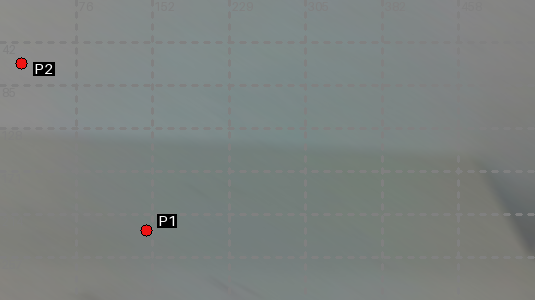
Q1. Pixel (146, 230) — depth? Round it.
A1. roughly 21in

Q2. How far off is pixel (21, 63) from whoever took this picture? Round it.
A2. roughly 25in

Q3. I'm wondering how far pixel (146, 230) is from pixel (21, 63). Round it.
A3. roughly 9in

